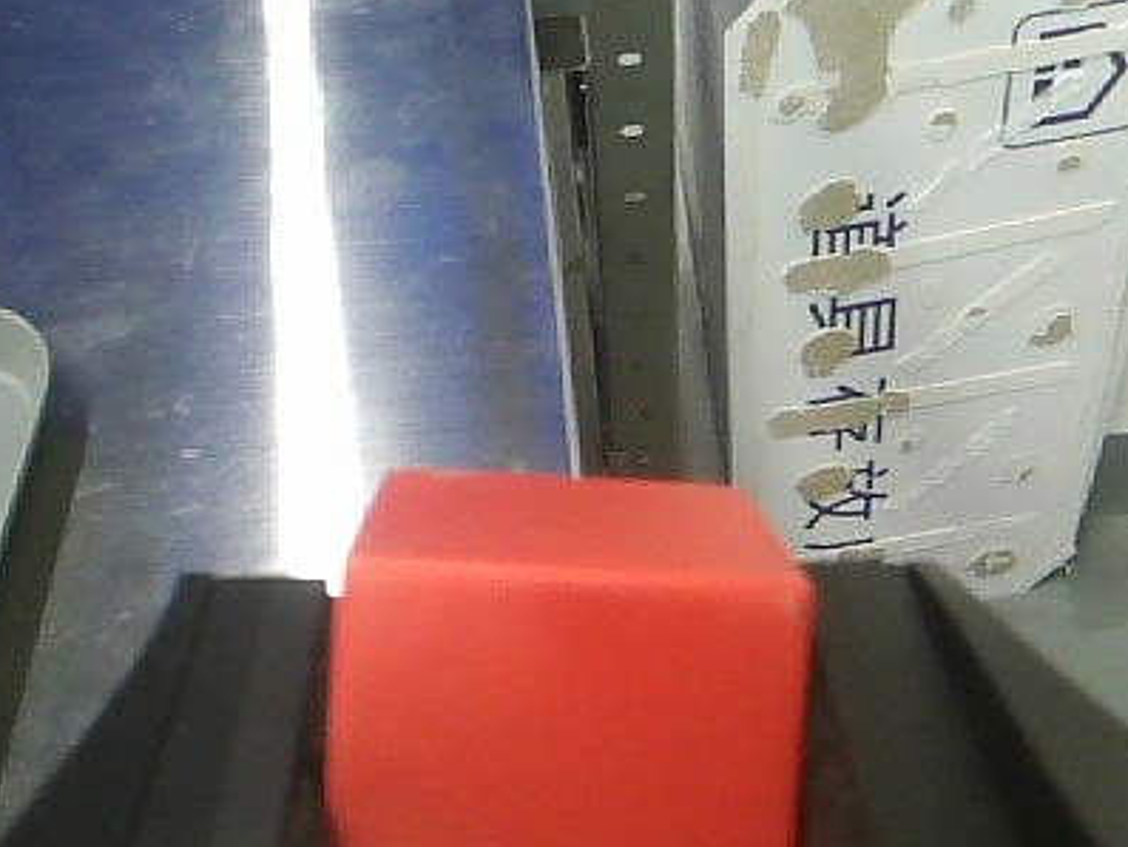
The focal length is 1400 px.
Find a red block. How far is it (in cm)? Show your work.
Location: (572, 657)
Opposite edges: (331, 737), (799, 756)
Span in the image = √((799 − 331)² + (756 − 737)²) = 468 px
Real span ≈ 3.1 cm
Distance from the camera = focal length × real span / span in the image = 1400 × 3.1 / 468 = 9.3 cm
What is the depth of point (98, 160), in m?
0.435
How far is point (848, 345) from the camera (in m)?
0.976
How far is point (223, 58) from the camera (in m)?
0.471
